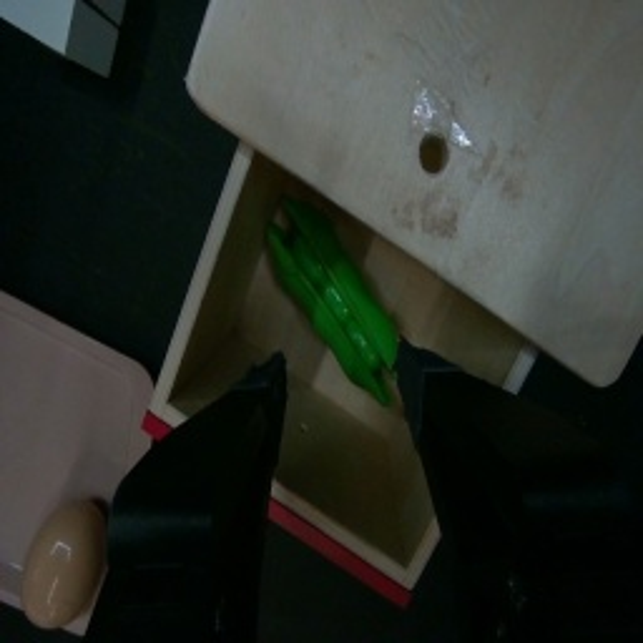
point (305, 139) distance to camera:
12 centimeters.
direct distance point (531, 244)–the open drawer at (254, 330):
16 centimeters.
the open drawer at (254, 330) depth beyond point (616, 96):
12 centimeters.
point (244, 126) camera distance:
12 centimeters.
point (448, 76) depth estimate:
12 centimeters.
